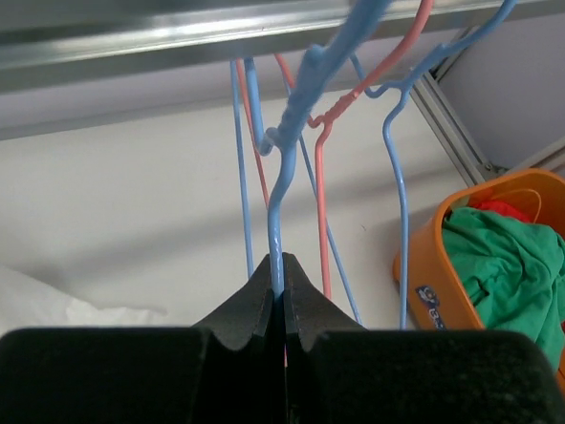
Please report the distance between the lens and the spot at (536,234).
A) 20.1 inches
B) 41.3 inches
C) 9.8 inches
A
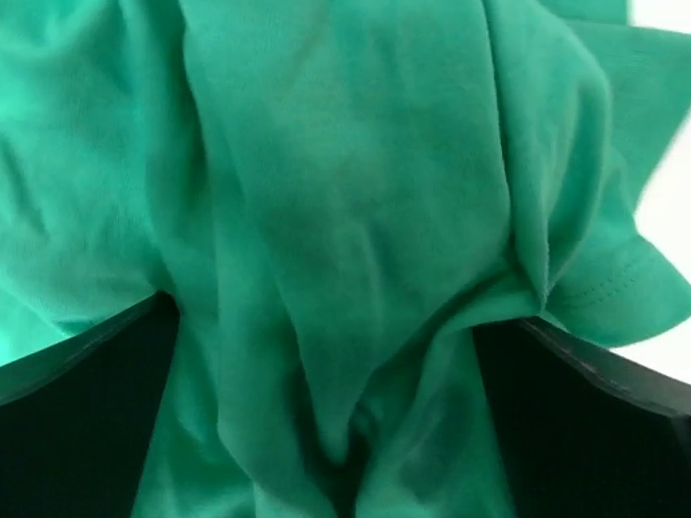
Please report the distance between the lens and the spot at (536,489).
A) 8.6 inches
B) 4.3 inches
B
